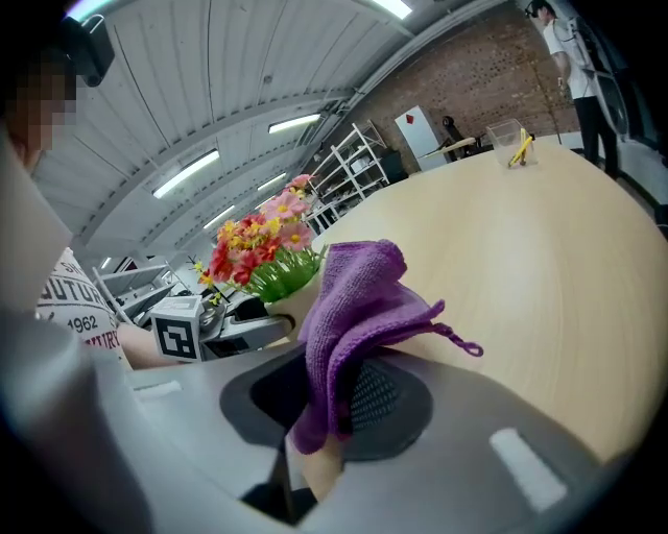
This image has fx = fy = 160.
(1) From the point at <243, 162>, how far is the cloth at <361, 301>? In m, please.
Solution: 4.87 metres.
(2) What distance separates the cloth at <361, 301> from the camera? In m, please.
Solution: 0.09 metres.
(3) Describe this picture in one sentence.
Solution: A gripper holds a purple cloth over a light wooden table with a pot of colourful flowers beside it, in a large room with a brick wall and people nearby.
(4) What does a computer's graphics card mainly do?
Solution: It mainly processes and produces the images shown on the screen.
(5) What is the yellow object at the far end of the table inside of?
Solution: A clear container
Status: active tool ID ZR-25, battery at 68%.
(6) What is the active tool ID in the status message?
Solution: The active tool ID is ZR-25.
